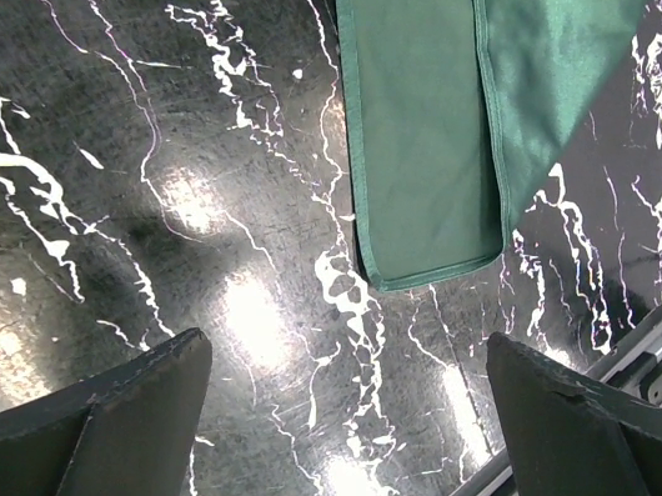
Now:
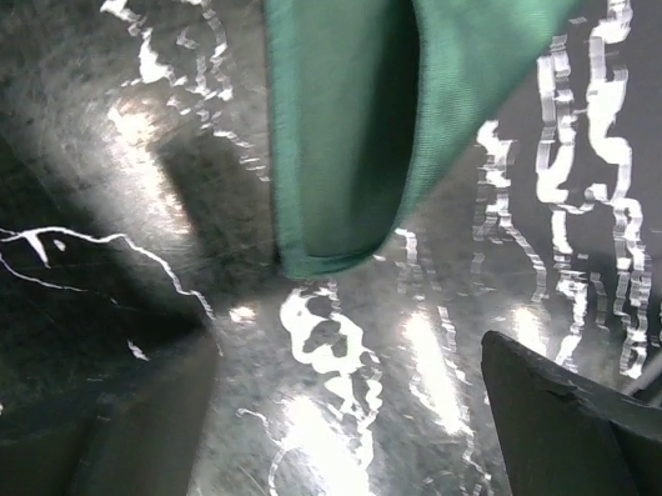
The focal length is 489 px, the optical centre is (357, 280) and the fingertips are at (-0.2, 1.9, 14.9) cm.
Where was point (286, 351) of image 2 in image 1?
[318, 293]
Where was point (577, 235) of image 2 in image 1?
[529, 228]
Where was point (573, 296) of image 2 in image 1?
[535, 276]
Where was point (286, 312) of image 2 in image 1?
[318, 266]
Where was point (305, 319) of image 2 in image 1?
[330, 272]
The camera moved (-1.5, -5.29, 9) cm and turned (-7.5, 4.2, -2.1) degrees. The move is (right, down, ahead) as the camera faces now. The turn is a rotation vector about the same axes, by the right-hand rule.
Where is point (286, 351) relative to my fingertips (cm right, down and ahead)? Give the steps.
Same point in image 1: (318, 293)
Lens distortion: small
Without the rotation = (318, 293) rotated by (7.5, -4.2, 2.1) degrees = (282, 226)
Disparity in y = 226 - 351 = -125 px
Pixels from centre = 226 - 280 = -54 px
Depth = (focal length * move down - pixels from centre * move ahead) / disparity = (489 * (-5.29) - (-54) * 9) / (-125) = (-2586.81 - (-486)) / (-125) = -2100.81 / (-125) = 16.8 cm
Right of the camera = (x - centre x) * depth / focal length = (286 - 357) * 16.8 / 489 = -2.4 cm
Down from the camera = (y - centre y) * depth / focal length = (351 - 280) * 16.8 / 489 = 2.4 cm
Offset = (right, down, depth) - fingertips = (-2.4, 2.4, 16.8) - (-0.2, 1.9, 14.9) = (-2.2, 0.5, 1.9) cm
Between the fingers? maybe
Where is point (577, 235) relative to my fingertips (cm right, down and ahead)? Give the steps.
Same point in image 1: (529, 228)
Lens distortion: small
Without the rotation = (529, 228) rotated by (7.5, -4.2, 2.1) degrees = (496, 170)
Disparity in x = 496 - 577 = -81 px
Pixels from centre = 496 - 357 = 139 px
Depth = (focal length * move right - pixels from centre * move ahead) / disparity = (489 * (-1.5) - 139 * 9) / (-81) = (-733.5 - 1251) / (-81) = -1984.5 / (-81) = 24.5 cm
Right of the camera = (x - centre x) * depth / focal length = (577 - 357) * 24.5 / 489 = 11.0 cm
Down from the camera = (y - centre y) * depth / focal length = (235 - 280) * 24.5 / 489 = -2.3 cm
Offset = (right, down, depth) - fingertips = (11.0, -2.3, 24.5) - (-0.2, 1.9, 14.9) = (11.2, -4.2, 9.6) cm
Between the fingers? no
